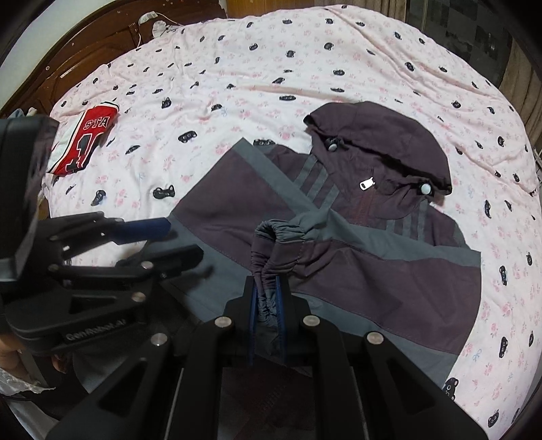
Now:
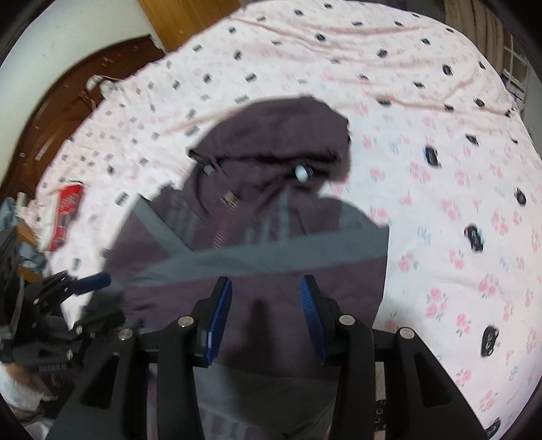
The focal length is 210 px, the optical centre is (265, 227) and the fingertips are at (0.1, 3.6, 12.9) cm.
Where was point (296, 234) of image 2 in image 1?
[429, 237]
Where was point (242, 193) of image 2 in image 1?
[378, 185]
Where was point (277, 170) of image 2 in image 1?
[407, 178]
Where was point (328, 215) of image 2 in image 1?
[448, 229]
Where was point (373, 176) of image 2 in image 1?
[457, 209]
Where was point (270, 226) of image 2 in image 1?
[410, 224]
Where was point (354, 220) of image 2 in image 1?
[461, 240]
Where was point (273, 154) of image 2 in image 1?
[401, 162]
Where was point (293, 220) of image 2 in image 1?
[427, 225]
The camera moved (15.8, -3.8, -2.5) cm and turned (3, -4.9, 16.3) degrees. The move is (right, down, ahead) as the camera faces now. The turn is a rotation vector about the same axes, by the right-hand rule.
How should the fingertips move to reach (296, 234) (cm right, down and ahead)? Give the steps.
Same point in image 1: (429, 237)
Lens distortion: too large to triangulate
Depth ~ 18.1 cm
Right of the camera = (x - centre x) * depth / focal length = (296 - 265) * 18.1 / 210 = 2.7 cm
Down from the camera = (y - centre y) * depth / focal length = (234 - 227) * 18.1 / 210 = 0.6 cm
Offset = (right, down, depth) - fingertips = (2.7, 0.6, 18.1) - (0.1, 3.6, 12.9) = (2.6, -3.0, 5.2) cm
Would closing now pinch that exact spot? no
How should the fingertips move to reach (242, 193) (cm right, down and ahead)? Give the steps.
Same point in image 1: (378, 185)
Lens distortion: too large to triangulate
Depth ~ 23.0 cm
Right of the camera ~ -2.5 cm
Down from the camera ~ -3.9 cm
Offset = (right, down, depth) - fingertips = (-2.5, -3.9, 23.0) - (0.1, 3.6, 12.9) = (-2.6, -7.5, 10.1) cm
Would closing now pinch that exact spot? no
